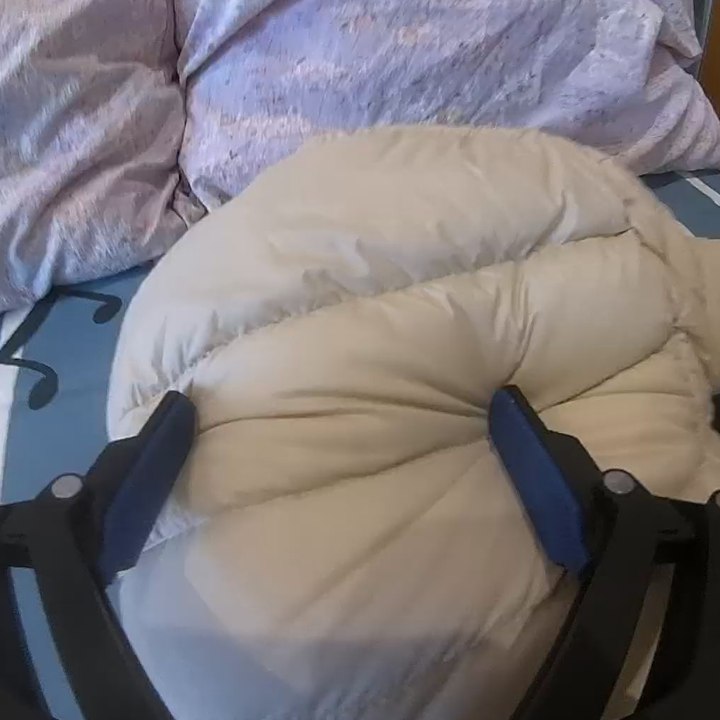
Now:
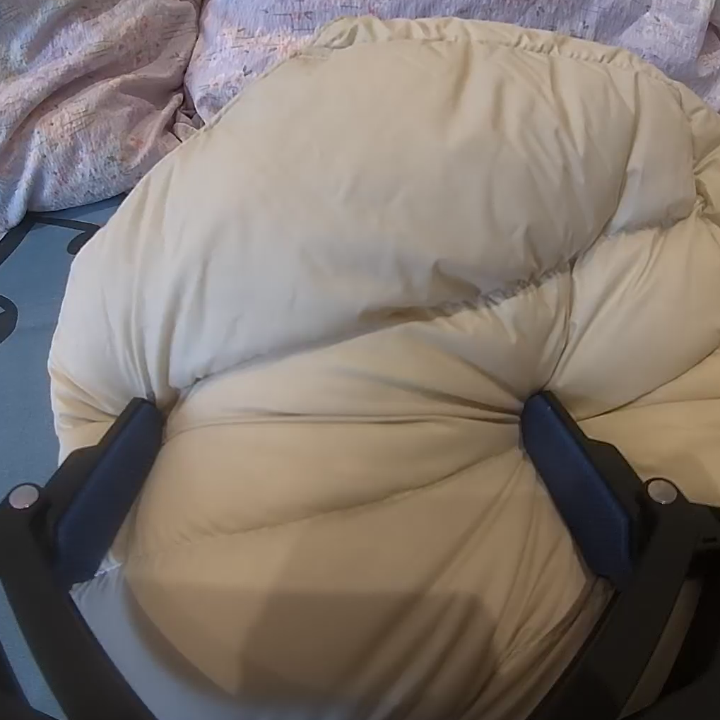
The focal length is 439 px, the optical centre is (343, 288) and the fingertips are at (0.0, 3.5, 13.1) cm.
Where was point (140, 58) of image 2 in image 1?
[138, 146]
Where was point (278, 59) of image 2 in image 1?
[260, 144]
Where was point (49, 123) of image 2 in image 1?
[66, 211]
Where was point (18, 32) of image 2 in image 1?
[26, 128]
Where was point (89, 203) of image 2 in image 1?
[107, 277]
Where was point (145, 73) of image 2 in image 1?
[144, 159]
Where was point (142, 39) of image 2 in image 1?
[138, 130]
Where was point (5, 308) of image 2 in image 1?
[45, 373]
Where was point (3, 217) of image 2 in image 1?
[30, 291]
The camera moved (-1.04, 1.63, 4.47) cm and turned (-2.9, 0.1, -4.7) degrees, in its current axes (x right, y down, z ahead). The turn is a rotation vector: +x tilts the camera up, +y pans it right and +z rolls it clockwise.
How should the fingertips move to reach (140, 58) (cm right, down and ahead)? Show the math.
Same point in image 1: (138, 146)
Lens distortion: too large to triangulate
Depth ≈ 21.4 cm
Right of the camera ≈ -12.1 cm
Down from the camera ≈ -13.7 cm
From the fingertips = (right, down, depth) − fingertips = (-12.1, -13.7, 21.4) − (0.0, 3.5, 13.1) = (-12.1, -17.2, 8.3) cm
Is that point where the fingertips would close? no
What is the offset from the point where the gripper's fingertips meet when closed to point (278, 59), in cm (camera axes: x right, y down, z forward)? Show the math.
Same point in image 1: (260, 144)
Lens distortion: too large to triangulate
Depth ≈ 22.1 cm
Right of the camera ≈ -3.7 cm
Down from the camera ≈ -12.9 cm
From the fingertips = (right, down, depth) − fingertips = (-3.7, -12.9, 22.1) − (0.0, 3.5, 13.1) = (-3.7, -16.4, 9.0) cm
Is that point where the fingertips would close? no
